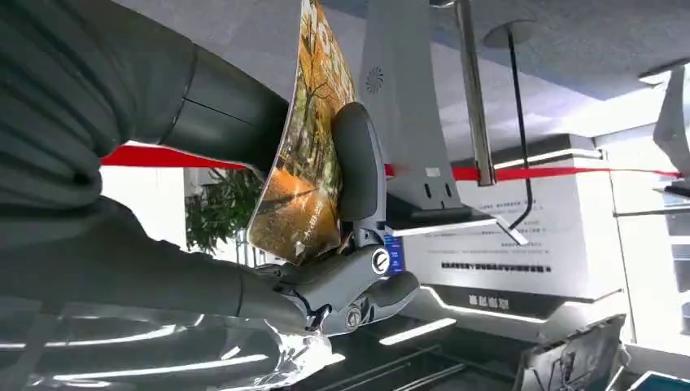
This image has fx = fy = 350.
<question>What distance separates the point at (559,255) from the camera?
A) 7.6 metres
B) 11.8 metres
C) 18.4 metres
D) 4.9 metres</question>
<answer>D)</answer>
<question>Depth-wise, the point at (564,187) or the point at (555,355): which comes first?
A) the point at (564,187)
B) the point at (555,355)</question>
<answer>B)</answer>
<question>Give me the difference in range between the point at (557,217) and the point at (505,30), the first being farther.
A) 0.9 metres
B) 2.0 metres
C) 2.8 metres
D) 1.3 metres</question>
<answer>C)</answer>
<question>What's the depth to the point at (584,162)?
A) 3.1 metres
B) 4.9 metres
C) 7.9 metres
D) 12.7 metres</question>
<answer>B)</answer>
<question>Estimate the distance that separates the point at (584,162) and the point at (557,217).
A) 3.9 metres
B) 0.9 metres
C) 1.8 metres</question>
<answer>B)</answer>
